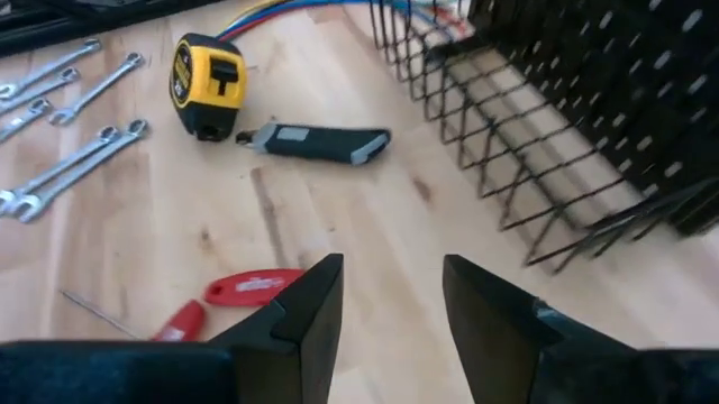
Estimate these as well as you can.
Operator: depth from camera for the point at x=74, y=198
(in centimeters) Number only.
Robot: 33.5
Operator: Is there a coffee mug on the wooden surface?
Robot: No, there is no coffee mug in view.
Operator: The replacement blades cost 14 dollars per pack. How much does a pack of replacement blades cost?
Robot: 14 dollars
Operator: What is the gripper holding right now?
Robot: Nothing
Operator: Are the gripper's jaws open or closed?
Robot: Open
